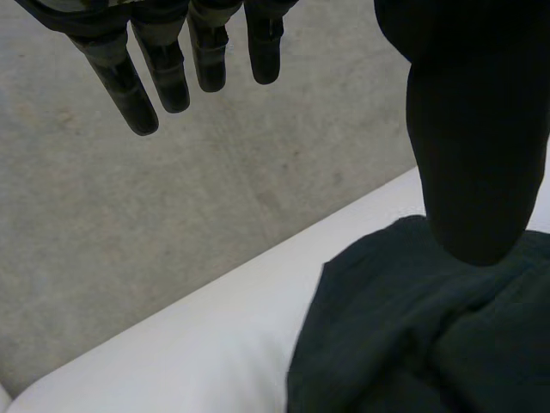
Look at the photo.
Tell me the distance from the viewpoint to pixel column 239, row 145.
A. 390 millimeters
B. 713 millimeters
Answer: B. 713 millimeters
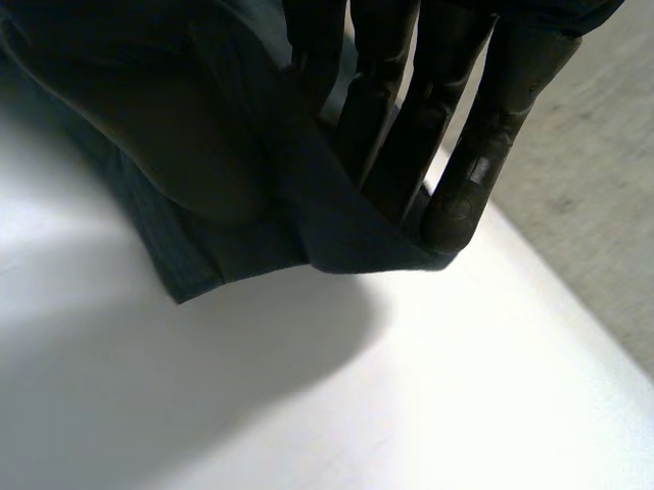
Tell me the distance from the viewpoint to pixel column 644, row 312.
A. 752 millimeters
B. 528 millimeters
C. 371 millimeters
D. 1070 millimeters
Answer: B. 528 millimeters
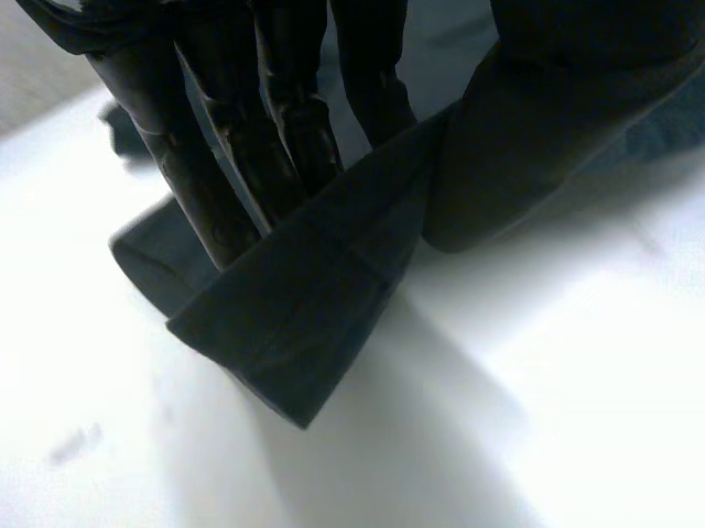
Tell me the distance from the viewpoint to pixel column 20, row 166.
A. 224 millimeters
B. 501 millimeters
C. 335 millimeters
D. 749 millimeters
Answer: B. 501 millimeters
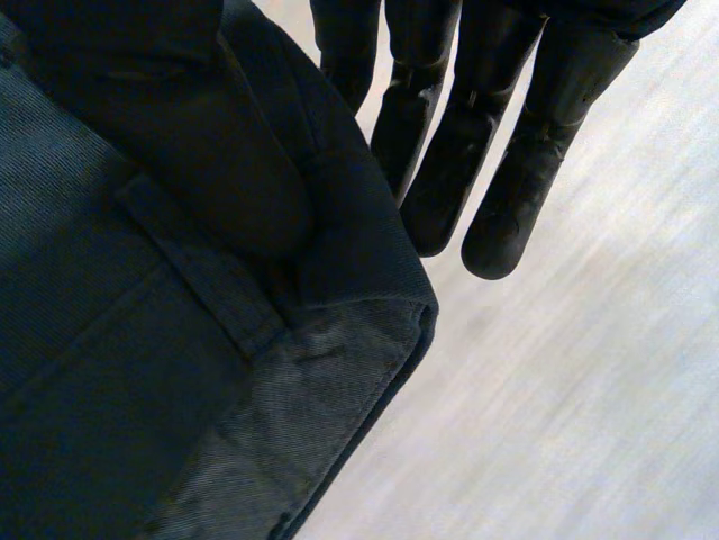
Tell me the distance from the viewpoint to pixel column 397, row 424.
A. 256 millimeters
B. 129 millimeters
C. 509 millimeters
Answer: C. 509 millimeters
